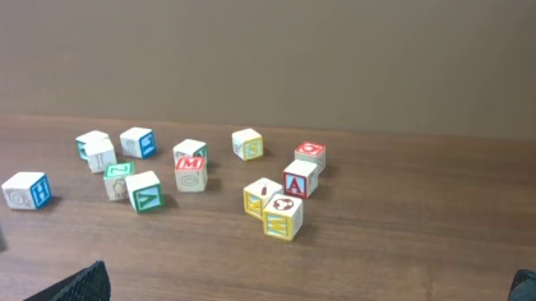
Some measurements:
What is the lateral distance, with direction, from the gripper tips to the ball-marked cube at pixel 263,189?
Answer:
1.9 in to the left, roughly.
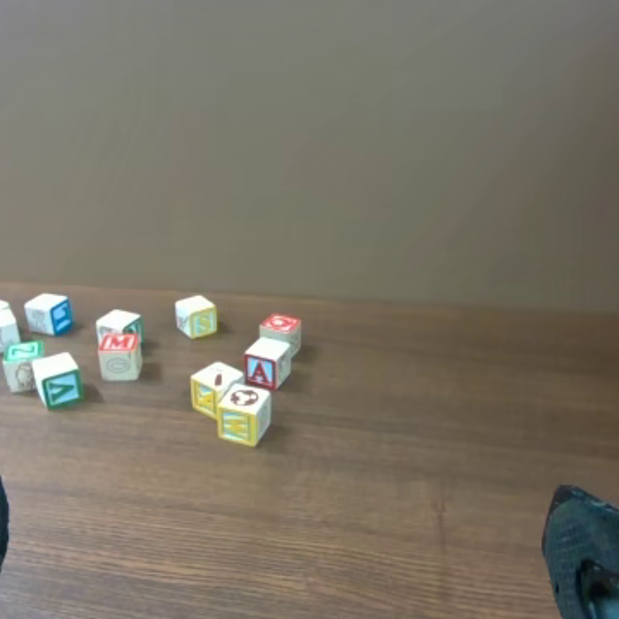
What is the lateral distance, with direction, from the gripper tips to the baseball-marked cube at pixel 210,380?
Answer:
2.1 in to the left, roughly.
